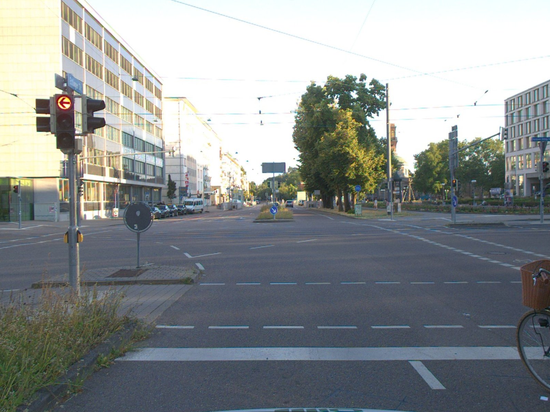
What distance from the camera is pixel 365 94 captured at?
67.3 metres

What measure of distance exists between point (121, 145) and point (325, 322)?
71.2 m

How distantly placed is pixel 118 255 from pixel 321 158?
4489 cm

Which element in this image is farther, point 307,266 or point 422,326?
point 307,266

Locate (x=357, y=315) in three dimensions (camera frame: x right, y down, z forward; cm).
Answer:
(117, 148, 784)

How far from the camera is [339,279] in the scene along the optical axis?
11488mm

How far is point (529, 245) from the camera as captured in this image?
18.2 metres

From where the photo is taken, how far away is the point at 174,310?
822 centimetres

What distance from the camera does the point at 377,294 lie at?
9.60 m

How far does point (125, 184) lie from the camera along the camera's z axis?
78.2 metres

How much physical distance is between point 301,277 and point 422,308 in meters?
3.89

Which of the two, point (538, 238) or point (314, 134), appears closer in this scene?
point (538, 238)

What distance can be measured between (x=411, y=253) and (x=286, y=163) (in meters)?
31.4

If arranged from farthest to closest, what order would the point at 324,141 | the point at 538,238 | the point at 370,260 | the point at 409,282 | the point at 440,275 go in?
the point at 324,141 > the point at 538,238 > the point at 370,260 > the point at 440,275 > the point at 409,282

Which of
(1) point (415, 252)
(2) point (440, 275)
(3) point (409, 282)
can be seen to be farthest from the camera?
(1) point (415, 252)

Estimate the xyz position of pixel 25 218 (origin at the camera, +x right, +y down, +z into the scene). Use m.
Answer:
(-23.32, 1.11, 52.55)

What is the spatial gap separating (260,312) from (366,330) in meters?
1.76

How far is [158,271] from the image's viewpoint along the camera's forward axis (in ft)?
39.7

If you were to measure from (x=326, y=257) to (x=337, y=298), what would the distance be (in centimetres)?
647

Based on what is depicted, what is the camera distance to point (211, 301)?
29.5ft

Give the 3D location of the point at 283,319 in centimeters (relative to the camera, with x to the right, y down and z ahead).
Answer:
(11, 147, 754)

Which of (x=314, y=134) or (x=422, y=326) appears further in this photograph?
(x=314, y=134)

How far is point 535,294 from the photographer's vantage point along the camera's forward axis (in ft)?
14.4
